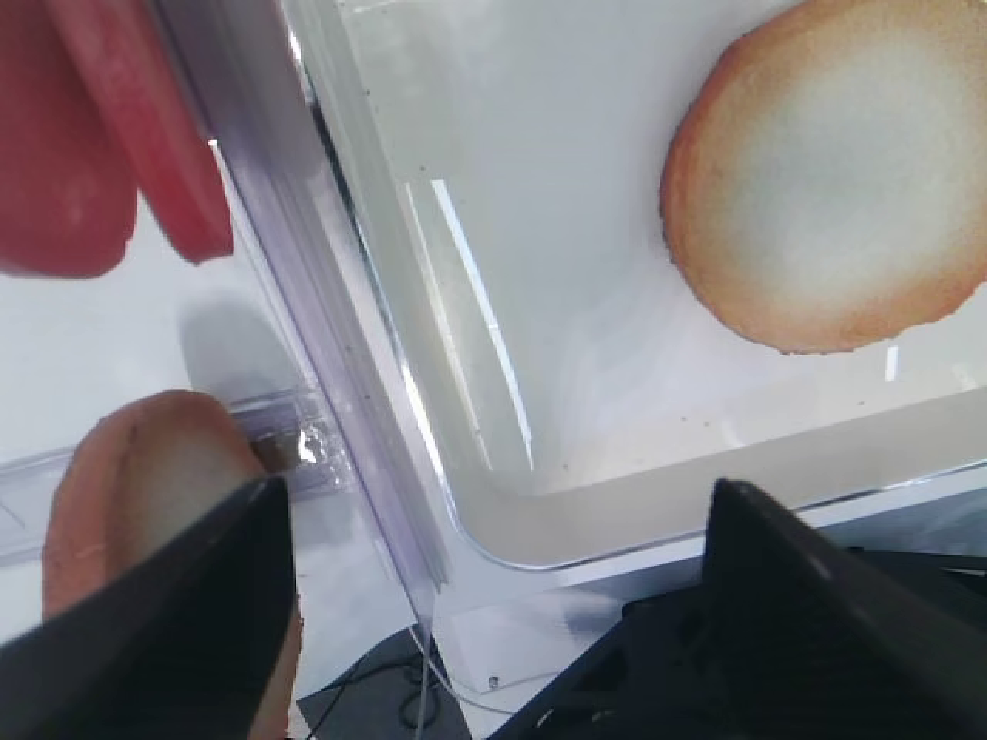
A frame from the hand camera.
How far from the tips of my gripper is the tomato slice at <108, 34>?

~8.9 centimeters

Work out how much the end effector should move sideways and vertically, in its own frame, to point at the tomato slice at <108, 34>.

left by 5.3 centimeters, up by 7.0 centimeters

